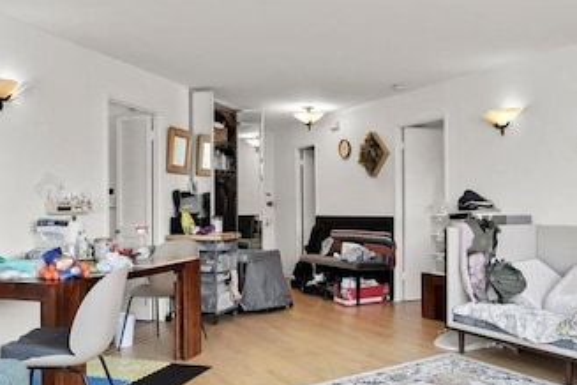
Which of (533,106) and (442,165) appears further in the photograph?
(442,165)

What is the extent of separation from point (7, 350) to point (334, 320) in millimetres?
3154

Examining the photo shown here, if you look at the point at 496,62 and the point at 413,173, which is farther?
the point at 413,173

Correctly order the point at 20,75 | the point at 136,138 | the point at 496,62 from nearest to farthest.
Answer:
the point at 20,75, the point at 496,62, the point at 136,138

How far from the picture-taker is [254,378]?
3.46 metres

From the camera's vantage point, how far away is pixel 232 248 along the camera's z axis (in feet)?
17.8

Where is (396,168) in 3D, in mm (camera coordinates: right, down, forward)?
(1267, -272, 6193)

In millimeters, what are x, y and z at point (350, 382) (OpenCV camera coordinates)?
(391, 1174, 3296)

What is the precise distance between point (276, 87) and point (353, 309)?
8.21 ft

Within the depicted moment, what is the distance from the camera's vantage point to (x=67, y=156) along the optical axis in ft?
14.1

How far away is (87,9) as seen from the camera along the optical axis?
362 centimetres

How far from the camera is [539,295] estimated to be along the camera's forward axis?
392cm

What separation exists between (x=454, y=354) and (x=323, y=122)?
4.33 meters

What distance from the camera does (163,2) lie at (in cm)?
344

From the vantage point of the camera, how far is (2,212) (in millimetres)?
3709

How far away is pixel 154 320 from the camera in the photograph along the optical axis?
5.25 m

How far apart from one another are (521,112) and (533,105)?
131 millimetres

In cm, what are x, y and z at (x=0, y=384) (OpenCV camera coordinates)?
(-82, 55, 163)

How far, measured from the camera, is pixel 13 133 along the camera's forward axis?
151 inches

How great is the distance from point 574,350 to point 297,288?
4.36 m

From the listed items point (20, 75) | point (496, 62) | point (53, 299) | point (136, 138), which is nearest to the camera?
point (53, 299)

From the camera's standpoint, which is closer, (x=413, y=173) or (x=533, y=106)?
(x=533, y=106)

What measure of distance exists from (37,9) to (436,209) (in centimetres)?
426
